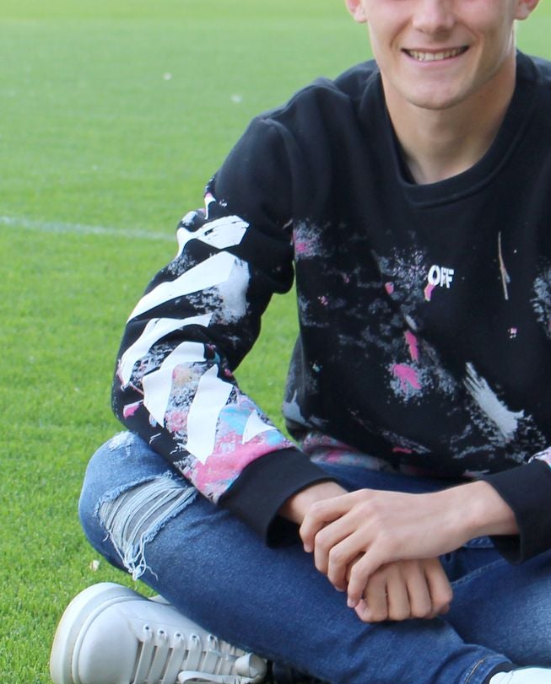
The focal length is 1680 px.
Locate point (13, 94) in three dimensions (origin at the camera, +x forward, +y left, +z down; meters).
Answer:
(9.61, 1.48, -1.40)

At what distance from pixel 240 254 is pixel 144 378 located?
25cm

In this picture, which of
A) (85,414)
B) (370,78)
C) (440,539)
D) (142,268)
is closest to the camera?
(440,539)

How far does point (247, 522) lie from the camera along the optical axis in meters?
2.49

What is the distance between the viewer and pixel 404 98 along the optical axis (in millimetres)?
2602

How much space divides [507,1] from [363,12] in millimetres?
237

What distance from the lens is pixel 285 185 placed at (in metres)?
2.70

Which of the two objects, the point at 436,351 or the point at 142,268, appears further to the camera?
the point at 142,268

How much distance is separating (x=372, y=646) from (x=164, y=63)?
30.8ft

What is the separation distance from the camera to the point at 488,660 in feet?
8.05

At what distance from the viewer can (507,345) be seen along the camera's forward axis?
8.62ft

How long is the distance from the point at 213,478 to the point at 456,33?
75cm

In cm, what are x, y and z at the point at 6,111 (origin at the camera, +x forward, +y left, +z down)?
(901, 143, -122)

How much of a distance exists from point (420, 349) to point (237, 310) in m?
0.30

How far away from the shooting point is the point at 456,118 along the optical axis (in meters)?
2.60

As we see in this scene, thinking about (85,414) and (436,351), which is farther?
(85,414)

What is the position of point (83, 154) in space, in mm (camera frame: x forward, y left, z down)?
(7865, 892, -868)

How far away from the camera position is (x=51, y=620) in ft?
9.35

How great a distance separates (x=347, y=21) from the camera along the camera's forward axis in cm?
1467

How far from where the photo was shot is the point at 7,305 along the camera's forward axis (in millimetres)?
5108

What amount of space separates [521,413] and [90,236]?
144 inches

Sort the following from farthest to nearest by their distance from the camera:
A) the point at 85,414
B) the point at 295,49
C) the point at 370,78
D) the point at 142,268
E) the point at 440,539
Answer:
the point at 295,49 > the point at 142,268 > the point at 85,414 > the point at 370,78 > the point at 440,539

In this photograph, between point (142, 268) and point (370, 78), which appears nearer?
point (370, 78)
